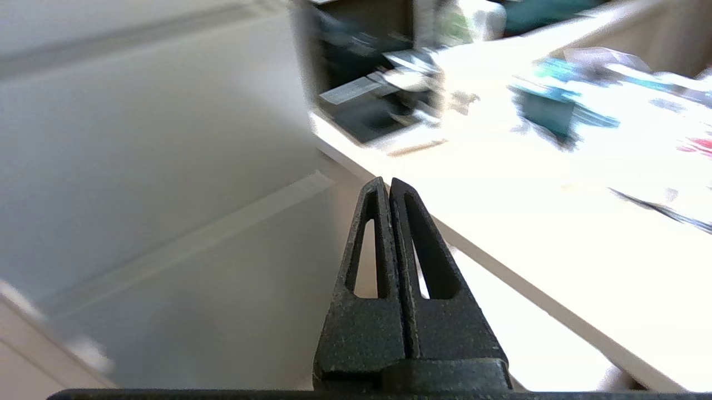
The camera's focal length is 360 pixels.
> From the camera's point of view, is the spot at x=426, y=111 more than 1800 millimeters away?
nope
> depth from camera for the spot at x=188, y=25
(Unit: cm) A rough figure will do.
around 57 centimeters
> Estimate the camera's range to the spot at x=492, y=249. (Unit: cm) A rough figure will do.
around 56 centimeters
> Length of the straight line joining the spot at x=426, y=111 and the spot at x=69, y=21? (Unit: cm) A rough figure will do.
around 70 centimeters
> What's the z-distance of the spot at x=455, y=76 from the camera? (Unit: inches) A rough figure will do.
around 28 inches
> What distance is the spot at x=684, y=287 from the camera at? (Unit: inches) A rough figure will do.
around 19 inches
